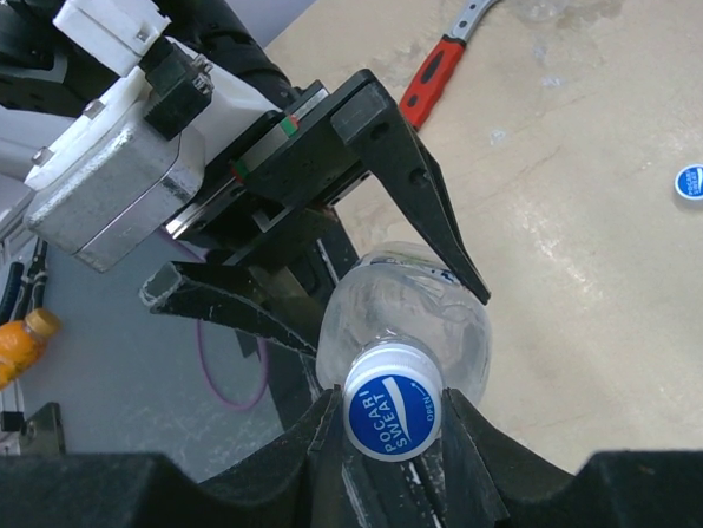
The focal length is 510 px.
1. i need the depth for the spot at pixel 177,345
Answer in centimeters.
62.9 cm, roughly.
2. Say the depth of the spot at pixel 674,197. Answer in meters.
It's about 0.381 m away.
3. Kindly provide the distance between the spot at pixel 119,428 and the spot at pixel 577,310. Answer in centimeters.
~54.8 cm
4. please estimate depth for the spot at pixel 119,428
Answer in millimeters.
Estimated at 644 mm.
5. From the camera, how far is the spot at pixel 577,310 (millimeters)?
The camera is 399 mm from the spot at pixel 577,310.
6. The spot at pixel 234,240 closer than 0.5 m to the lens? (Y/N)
Y.
